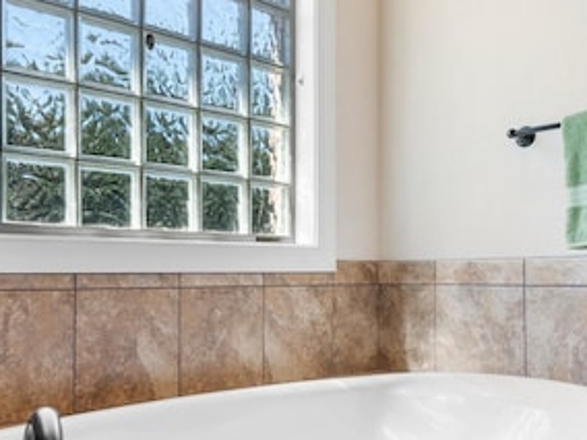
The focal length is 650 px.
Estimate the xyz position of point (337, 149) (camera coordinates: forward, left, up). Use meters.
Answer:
(2.24, -0.14, 0.23)

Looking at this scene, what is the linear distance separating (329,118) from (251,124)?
278 mm

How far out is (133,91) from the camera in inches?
71.8

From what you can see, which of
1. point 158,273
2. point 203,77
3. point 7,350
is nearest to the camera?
point 7,350

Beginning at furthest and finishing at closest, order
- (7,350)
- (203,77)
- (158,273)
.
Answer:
(203,77) → (158,273) → (7,350)

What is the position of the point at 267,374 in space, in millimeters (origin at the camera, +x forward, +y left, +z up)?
(1935, 80, -469)

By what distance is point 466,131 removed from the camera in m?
2.12

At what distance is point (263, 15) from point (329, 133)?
44cm

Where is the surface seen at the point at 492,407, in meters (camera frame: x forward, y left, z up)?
(1.65, -0.50, -0.48)

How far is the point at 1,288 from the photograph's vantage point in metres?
1.42

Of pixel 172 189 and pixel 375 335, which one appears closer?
pixel 172 189

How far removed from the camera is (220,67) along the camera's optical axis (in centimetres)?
206

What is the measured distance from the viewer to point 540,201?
6.33 feet

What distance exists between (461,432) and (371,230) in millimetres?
843

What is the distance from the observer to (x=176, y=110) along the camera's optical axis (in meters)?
1.93

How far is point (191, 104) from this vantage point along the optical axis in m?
1.96

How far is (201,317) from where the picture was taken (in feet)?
5.84

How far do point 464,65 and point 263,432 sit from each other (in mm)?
1313

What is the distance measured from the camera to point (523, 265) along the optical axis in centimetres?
193

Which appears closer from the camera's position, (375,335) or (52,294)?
(52,294)

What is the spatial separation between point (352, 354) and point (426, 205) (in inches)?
21.8

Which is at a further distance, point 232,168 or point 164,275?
point 232,168

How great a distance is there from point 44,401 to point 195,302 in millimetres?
482
